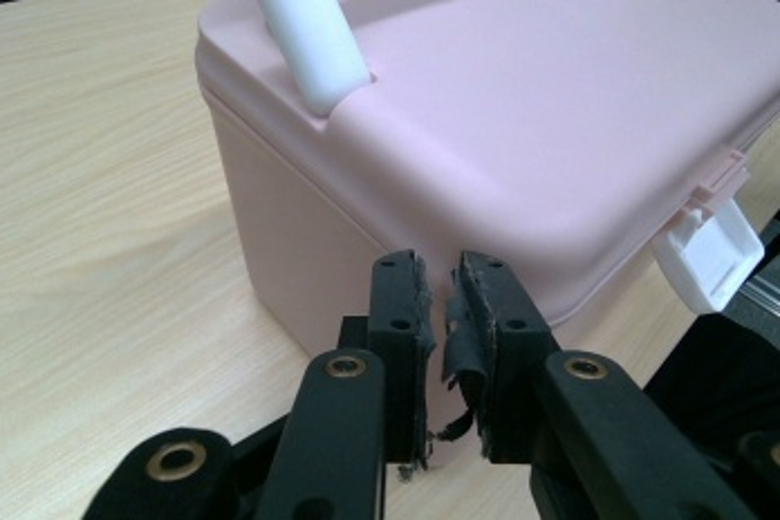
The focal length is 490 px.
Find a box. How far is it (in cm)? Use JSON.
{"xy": [552, 122], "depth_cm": 12.8}
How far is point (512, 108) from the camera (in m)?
0.130
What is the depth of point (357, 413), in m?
0.062
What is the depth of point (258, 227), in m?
0.199
